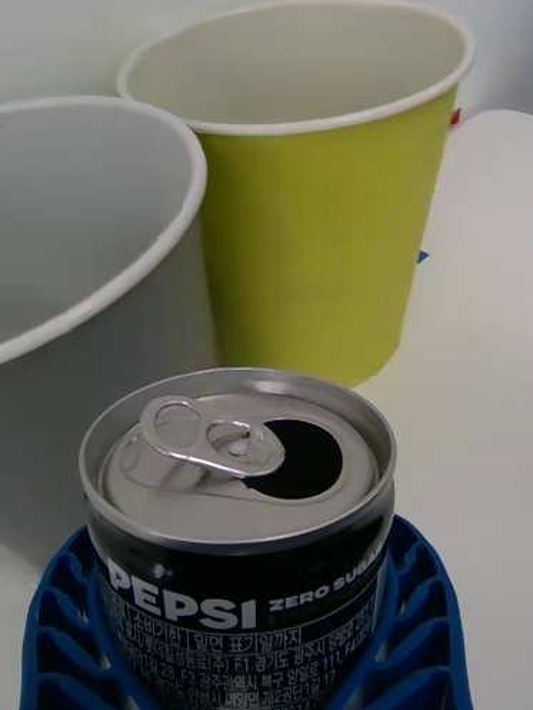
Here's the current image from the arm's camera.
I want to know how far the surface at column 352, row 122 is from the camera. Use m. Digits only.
0.256
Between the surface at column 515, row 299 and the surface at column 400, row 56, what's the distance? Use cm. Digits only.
23.0
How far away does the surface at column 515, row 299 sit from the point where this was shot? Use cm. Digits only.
49.0
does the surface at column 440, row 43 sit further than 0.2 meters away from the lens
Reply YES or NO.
YES
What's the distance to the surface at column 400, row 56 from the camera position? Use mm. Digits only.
373
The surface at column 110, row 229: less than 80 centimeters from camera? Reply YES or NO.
YES
